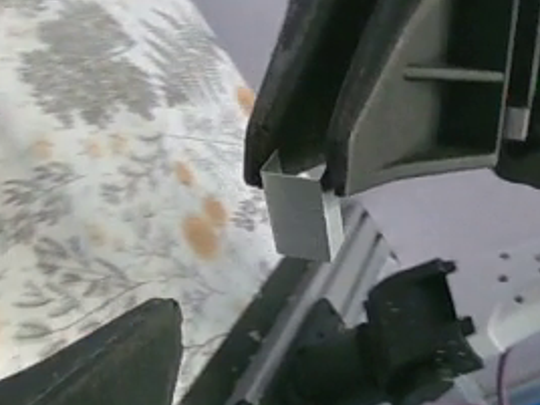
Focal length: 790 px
From this vantage point, how far off is the spot at (x=140, y=279)? A rough figure will do. Spell it out. Twenty-one inches
From this vantage point, how far off is the spot at (x=93, y=271)? A rough figure will do. Spell it out. Twenty inches
From this vantage point, how far off is the spot at (x=25, y=33)? A rough figure will do. Spell it out. Twenty-two inches
